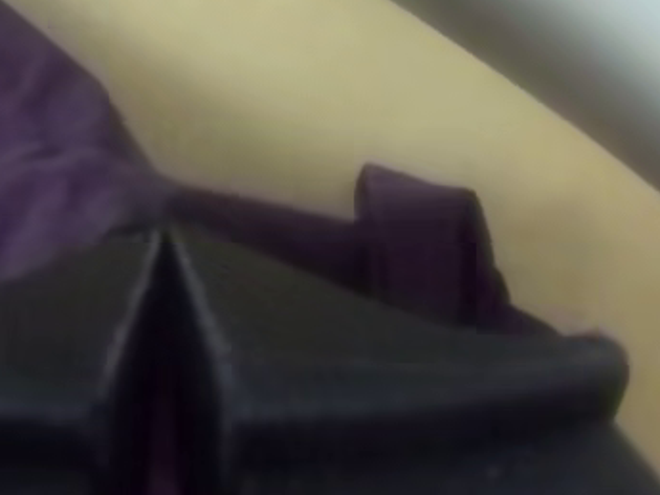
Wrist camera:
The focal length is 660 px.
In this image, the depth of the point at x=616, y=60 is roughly 31.5 cm.
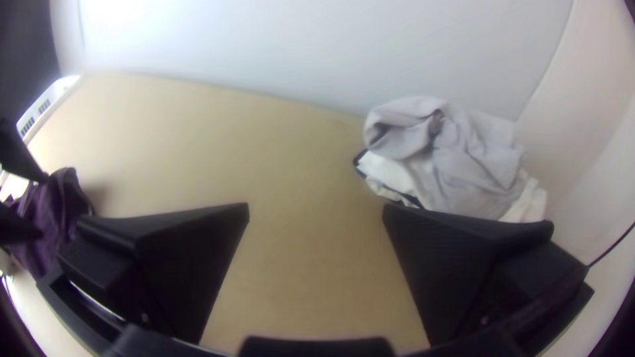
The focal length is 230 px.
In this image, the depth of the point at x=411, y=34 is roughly 46.0 cm.
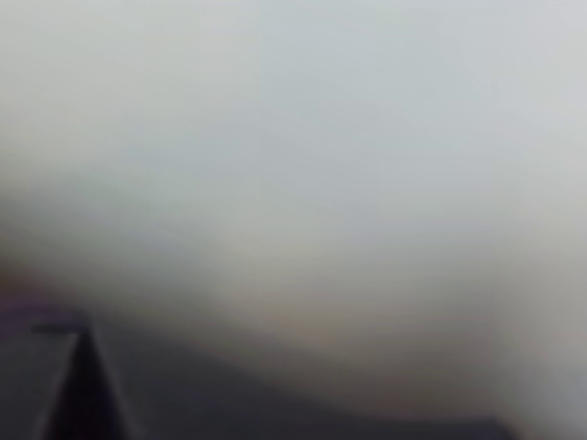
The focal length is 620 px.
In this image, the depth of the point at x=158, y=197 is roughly 28.1 cm.
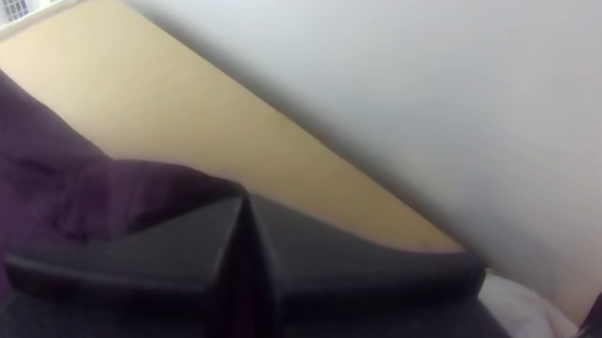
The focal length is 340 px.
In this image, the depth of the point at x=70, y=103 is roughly 46.0 cm.
